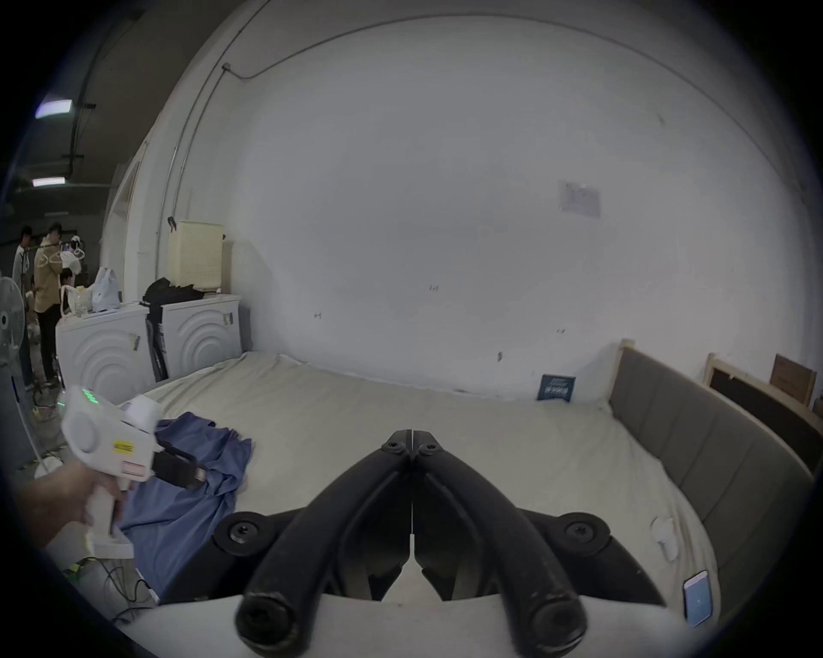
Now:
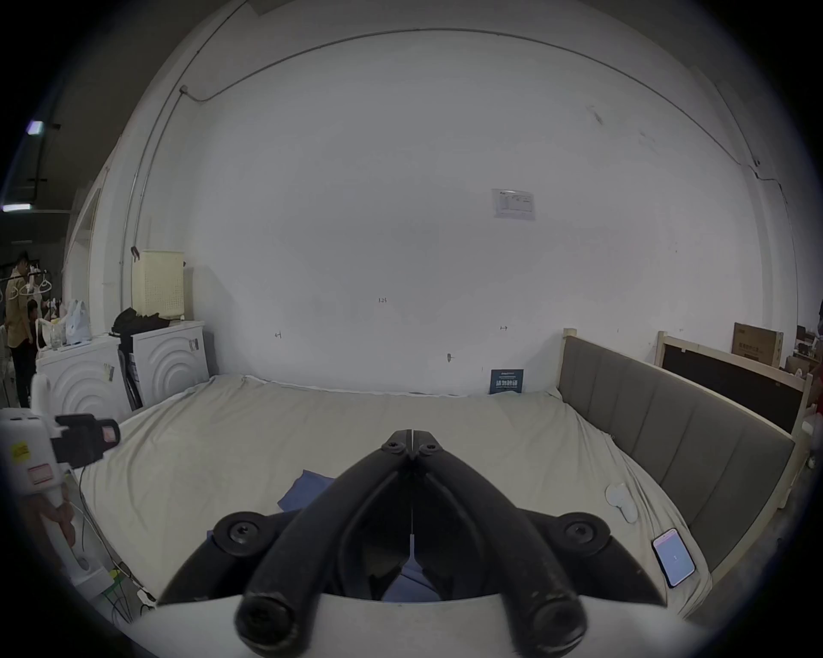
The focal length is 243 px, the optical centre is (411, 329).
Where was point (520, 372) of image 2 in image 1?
[571, 380]
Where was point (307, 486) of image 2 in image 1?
hidden
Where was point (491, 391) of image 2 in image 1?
[540, 397]
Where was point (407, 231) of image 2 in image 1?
[466, 215]
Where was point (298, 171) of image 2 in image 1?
[349, 146]
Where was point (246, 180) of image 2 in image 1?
[293, 155]
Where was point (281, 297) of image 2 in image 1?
[325, 276]
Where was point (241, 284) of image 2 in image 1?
[283, 260]
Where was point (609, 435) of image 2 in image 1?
[660, 462]
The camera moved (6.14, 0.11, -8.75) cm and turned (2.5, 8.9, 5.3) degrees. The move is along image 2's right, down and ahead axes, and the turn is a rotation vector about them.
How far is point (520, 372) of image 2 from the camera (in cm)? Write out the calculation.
Same point in image 1: (571, 380)
Lens distortion: too large to triangulate
Estimated depth ≈ 119.0 cm
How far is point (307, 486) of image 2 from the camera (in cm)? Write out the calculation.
Same point in image 1: hidden, so can't triangulate
Estimated depth ≈ 50.1 cm
